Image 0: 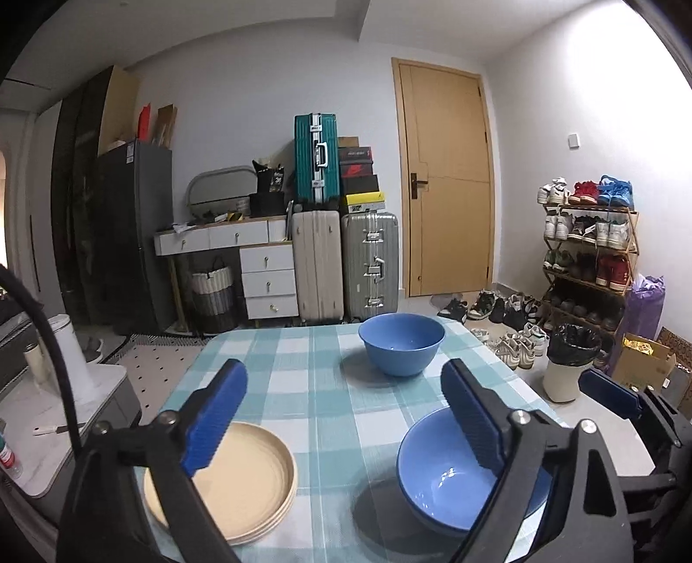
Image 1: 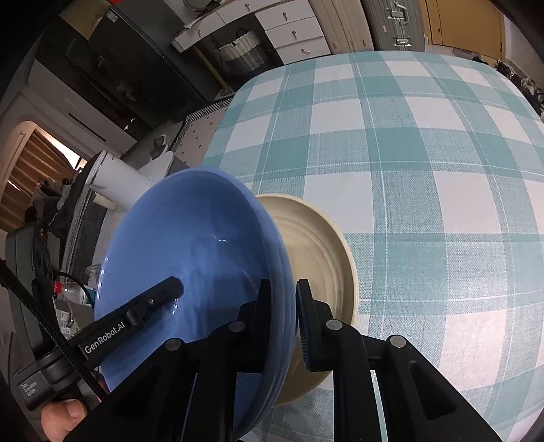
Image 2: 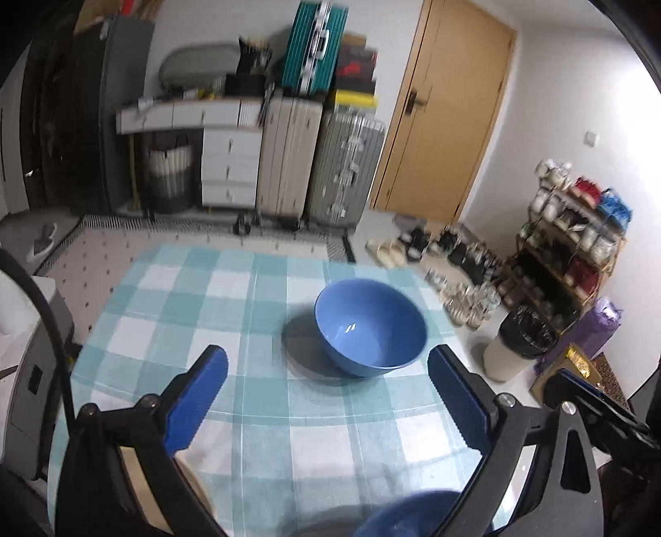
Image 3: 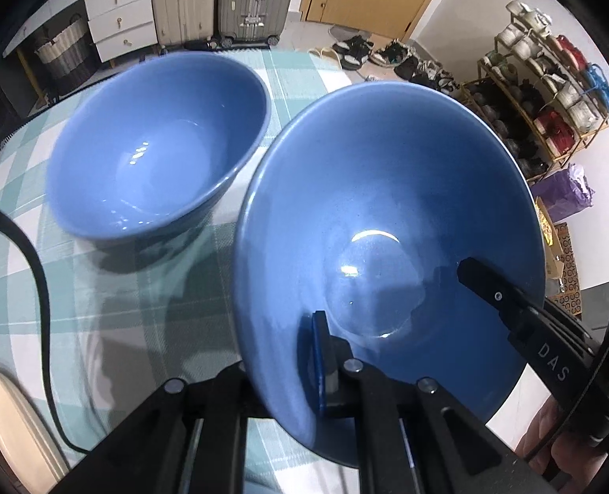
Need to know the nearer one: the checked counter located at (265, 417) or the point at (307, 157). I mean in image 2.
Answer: the checked counter located at (265, 417)
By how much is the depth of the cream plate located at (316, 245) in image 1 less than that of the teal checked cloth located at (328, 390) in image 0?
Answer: 28 cm
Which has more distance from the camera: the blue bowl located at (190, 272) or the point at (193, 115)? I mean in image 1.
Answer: the point at (193, 115)
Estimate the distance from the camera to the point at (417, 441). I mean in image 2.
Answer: 28 cm
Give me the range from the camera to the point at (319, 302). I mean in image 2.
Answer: 35 cm
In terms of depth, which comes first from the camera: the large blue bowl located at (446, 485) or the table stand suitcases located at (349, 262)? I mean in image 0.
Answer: the large blue bowl
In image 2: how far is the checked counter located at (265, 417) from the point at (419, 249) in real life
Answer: 148 cm
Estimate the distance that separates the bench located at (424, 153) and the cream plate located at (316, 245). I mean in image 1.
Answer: 17 cm
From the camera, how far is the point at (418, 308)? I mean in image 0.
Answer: 202 cm
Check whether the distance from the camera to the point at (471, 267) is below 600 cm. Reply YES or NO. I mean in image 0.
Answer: YES
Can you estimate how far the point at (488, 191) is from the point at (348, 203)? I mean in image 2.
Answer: 140 cm
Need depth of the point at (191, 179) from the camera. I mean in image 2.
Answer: 135 cm
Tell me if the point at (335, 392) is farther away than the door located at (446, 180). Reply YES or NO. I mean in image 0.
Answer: NO
